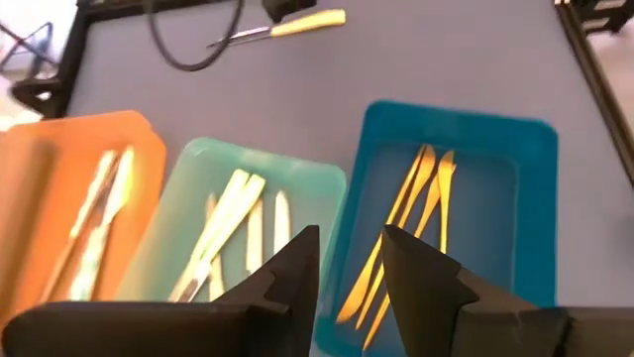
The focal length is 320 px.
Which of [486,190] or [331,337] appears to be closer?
[331,337]

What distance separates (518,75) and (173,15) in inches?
20.76

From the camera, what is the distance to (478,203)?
13.74 inches

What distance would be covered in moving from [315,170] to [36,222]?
1.264ft

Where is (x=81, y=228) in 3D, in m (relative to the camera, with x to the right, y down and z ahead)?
(-0.303, 0.060, 0.405)

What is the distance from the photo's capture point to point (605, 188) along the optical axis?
0.338 meters

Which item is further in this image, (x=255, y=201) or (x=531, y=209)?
(x=255, y=201)

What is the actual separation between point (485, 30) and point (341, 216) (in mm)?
341

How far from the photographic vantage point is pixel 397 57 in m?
0.437

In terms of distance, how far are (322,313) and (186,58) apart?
1.378 feet

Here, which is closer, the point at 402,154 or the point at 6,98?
the point at 402,154

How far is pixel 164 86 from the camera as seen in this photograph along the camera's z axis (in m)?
0.474

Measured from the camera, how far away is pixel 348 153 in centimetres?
39.5

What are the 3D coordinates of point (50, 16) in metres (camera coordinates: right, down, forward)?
(-0.475, -0.291, 0.559)

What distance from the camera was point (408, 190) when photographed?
1.199 ft

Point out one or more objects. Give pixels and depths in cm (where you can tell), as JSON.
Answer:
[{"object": "orange tray", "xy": [40, 169], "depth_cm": 43.2}, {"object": "dark blue tray", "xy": [535, 199], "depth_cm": 31.4}, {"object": "teal-green tray", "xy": [317, 183]}]

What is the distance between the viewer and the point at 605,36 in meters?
0.402

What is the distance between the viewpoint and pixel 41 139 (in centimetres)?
42.2
